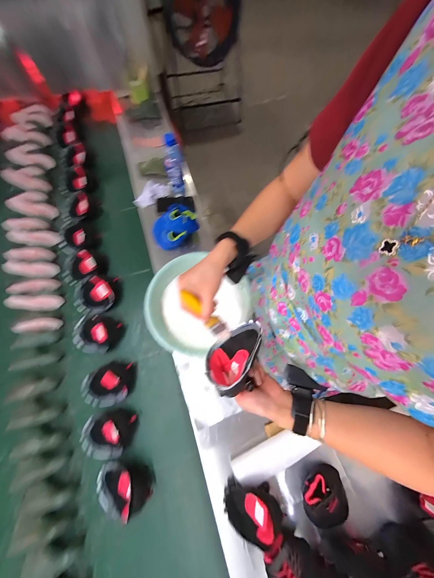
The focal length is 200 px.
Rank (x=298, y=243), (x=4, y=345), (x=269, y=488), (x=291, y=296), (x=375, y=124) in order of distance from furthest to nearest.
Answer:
(x=4, y=345) → (x=269, y=488) → (x=291, y=296) → (x=298, y=243) → (x=375, y=124)

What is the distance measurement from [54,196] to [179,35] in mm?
1871

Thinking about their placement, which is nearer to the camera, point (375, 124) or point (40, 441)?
point (375, 124)

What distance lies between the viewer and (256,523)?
47.7cm

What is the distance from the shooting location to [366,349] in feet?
0.562

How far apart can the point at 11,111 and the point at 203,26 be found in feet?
5.062

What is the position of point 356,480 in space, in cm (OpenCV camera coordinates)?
(36.7, 50.6, 51.5)

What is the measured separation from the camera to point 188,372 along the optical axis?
612 mm

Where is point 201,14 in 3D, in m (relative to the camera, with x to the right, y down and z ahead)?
(-0.111, -1.912, 1.363)

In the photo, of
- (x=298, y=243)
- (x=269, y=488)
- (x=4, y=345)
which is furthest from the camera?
(x=4, y=345)

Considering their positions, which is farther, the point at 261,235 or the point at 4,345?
the point at 4,345

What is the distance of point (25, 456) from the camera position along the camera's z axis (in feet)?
1.705

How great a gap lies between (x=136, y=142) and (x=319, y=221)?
1.014 meters

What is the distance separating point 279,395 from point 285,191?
0.360 m

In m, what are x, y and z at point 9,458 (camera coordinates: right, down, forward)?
(-0.538, 0.441, 0.508)

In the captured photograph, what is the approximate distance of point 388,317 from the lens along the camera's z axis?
0.481 ft

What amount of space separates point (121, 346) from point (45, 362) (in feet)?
0.709

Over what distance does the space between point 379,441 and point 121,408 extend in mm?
619

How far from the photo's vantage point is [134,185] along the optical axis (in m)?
1.005

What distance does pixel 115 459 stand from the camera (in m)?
0.533

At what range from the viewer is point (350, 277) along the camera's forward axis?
17.2cm

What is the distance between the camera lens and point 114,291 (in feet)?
2.211

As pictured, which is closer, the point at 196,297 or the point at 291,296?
the point at 291,296
